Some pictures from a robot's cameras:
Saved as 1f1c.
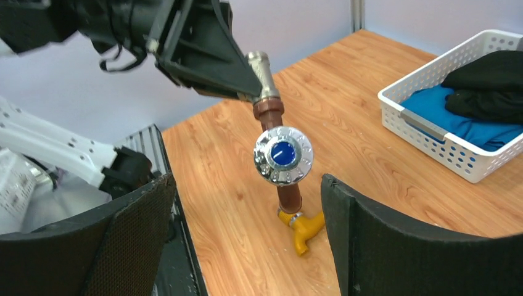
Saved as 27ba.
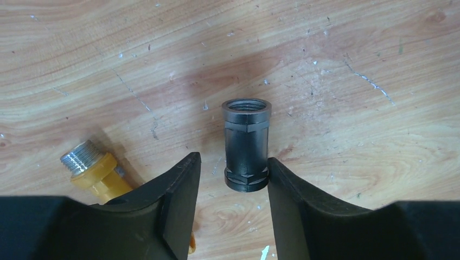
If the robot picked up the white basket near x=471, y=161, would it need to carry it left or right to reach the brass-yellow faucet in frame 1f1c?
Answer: Left
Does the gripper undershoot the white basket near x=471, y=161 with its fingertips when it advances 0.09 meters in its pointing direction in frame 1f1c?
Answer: Yes
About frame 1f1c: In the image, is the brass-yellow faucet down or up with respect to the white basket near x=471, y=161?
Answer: Down
